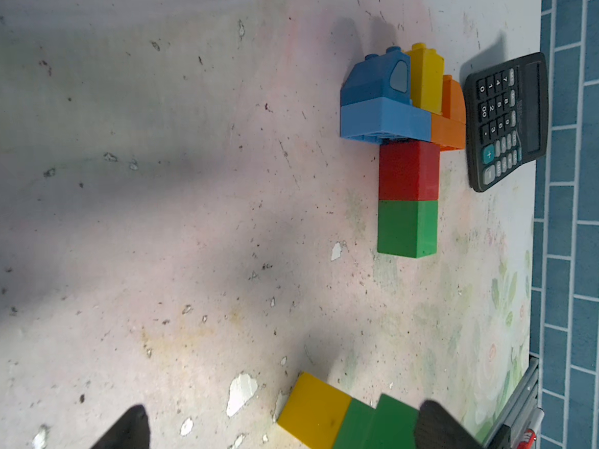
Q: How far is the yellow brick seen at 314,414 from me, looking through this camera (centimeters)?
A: 19.1 cm.
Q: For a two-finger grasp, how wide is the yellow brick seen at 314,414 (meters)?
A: 0.035 m.
